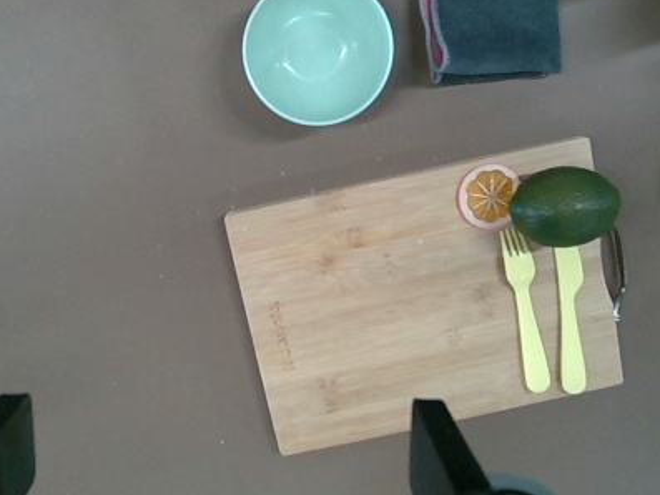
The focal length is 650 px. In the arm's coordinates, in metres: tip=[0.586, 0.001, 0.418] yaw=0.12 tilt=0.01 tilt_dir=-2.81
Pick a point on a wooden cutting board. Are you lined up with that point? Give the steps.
Wooden cutting board: at (416, 288)
Going straight down, the gripper lands at: (259, 191)
Gap right in the image ≈ 0.141 m
Gap up in the image ≈ -0.089 m
Image right, in the arm's axes = (cos(yaw), sin(yaw)) = (cos(0.12), sin(0.12)) = (0.993, 0.120)
Image up, in the arm's axes = (-sin(yaw), cos(yaw)) = (-0.120, 0.993)
Move = gap right × image right + gap up × image up = 0.141 × (0.993, 0.120) + (-0.089) × (-0.120, 0.993) = (0.151, -0.071) m
Goal = tip + move = (0.586, 0.001) + (0.151, -0.071) = (0.737, -0.070) m
Length of the move = √(0.151² + (-0.071)²) = 0.167 m
Lined up (within 0.02 m)? 0.167 ≥ 0.02, so no
